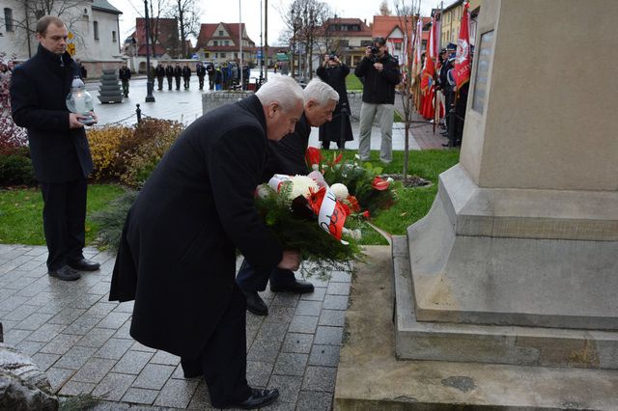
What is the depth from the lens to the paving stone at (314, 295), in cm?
478.1
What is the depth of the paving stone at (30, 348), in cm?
392.0
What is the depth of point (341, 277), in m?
5.184
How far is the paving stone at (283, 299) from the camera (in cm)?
470.3
